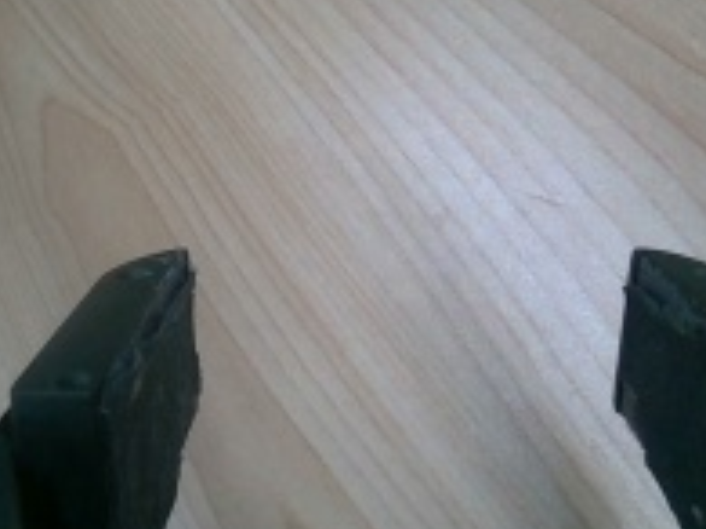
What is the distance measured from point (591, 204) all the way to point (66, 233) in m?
0.121

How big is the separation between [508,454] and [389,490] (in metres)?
0.023

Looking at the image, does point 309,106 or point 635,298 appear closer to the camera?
point 635,298

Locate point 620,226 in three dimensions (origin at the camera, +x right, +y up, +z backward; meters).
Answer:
(0.054, 0.008, -0.160)

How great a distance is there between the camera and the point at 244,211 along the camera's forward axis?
18.0cm

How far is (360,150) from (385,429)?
6.4 cm

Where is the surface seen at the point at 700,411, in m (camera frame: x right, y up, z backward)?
(0.036, -0.015, -0.081)

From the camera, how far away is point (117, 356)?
74mm

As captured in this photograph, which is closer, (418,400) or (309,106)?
(418,400)

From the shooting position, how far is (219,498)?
15.5 centimetres

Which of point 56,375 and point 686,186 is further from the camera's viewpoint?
point 686,186

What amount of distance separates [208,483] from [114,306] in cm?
8.3

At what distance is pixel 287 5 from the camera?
0.662 feet

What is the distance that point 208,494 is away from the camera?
0.156m

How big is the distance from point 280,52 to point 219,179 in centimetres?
3.7

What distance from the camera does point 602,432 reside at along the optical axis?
14.5cm

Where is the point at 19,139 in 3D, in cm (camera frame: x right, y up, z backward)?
(-8.7, 3.2, -20.3)

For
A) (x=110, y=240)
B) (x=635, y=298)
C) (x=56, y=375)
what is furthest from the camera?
(x=110, y=240)

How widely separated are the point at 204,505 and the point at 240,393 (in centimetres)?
2.3

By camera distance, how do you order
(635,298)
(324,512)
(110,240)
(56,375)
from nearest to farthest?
(56,375) < (635,298) < (324,512) < (110,240)

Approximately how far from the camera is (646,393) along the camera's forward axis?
0.303 feet

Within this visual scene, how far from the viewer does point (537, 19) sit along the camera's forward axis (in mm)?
184

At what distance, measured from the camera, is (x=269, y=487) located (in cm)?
15.4
